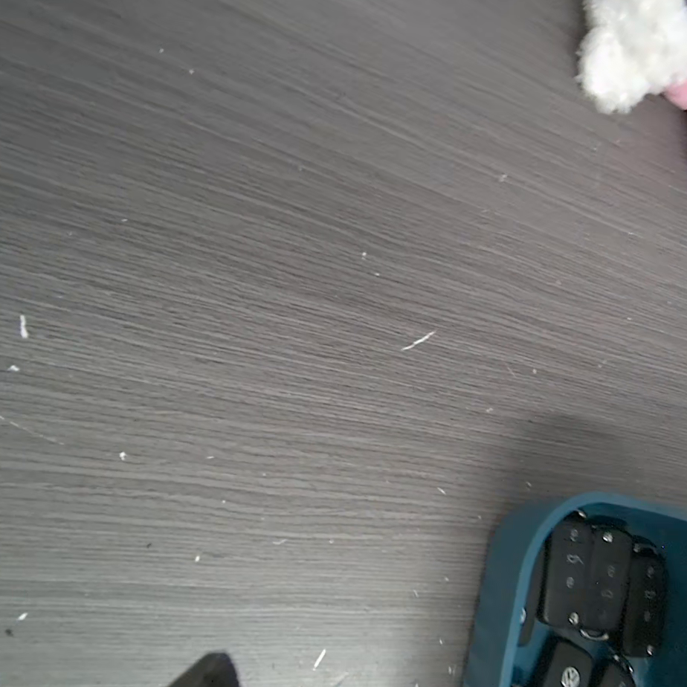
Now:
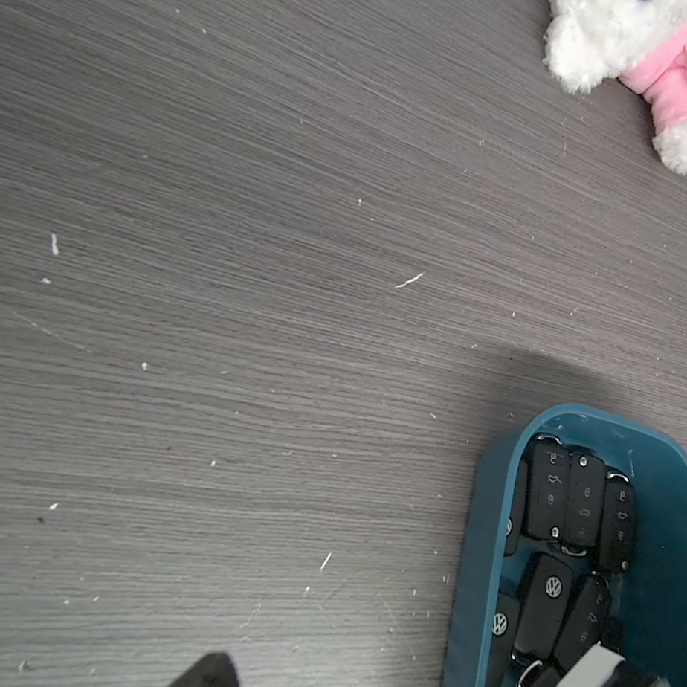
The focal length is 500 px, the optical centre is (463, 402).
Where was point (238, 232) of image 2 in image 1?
[227, 299]
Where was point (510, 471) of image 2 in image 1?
[521, 576]
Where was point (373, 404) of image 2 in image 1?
[375, 481]
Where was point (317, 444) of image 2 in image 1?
[311, 530]
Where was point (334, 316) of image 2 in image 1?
[333, 386]
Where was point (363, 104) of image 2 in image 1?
[370, 143]
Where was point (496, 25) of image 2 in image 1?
[523, 40]
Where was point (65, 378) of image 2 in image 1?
[36, 474]
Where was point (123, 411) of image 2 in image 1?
[98, 507]
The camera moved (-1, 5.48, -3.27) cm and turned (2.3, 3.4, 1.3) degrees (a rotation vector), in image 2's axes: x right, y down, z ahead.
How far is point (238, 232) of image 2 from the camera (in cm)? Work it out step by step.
Match in image 1: (227, 299)
Lens distortion: small, but non-square pixels can throw off triangulation
Depth by eye ≈ 28.9 cm
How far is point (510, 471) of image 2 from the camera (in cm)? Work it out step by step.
Match in image 1: (521, 576)
Lens distortion: small, but non-square pixels can throw off triangulation
Depth by eye ≈ 28.0 cm
